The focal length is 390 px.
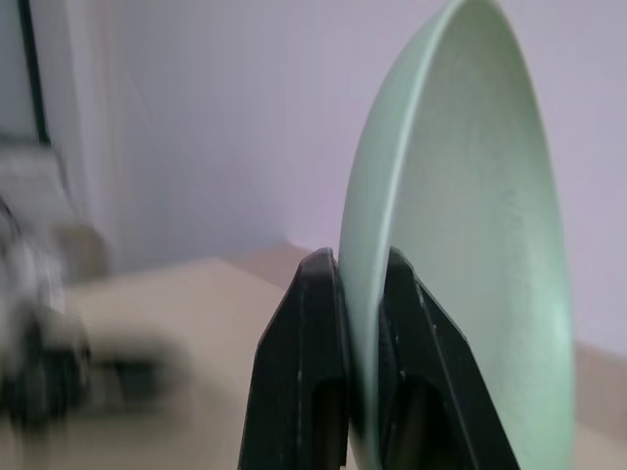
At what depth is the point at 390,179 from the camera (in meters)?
0.067

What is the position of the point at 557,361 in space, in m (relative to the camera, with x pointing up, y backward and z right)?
(-0.063, -0.188, 0.123)

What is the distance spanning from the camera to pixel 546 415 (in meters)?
0.175

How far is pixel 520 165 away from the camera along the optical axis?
0.579 feet

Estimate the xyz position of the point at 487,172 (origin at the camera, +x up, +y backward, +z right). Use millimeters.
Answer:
(26, -162, 75)

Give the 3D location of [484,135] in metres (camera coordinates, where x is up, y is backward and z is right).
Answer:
(0.040, -0.154, 0.071)

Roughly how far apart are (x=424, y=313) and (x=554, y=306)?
0.166m

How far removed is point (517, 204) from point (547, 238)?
2.8 cm

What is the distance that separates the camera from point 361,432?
0.065 metres

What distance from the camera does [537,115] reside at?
16.9cm

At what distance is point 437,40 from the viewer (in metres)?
0.075

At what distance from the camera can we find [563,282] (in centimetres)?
19.4

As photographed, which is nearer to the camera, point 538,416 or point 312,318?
point 312,318

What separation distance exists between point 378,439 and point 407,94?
59mm

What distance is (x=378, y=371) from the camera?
0.063 meters

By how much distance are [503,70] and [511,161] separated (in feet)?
0.149

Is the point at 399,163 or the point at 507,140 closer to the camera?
the point at 399,163

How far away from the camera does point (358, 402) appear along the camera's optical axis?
0.065 m

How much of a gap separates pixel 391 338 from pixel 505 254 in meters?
0.143

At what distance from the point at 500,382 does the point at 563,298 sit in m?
0.061

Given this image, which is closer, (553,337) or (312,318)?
(312,318)
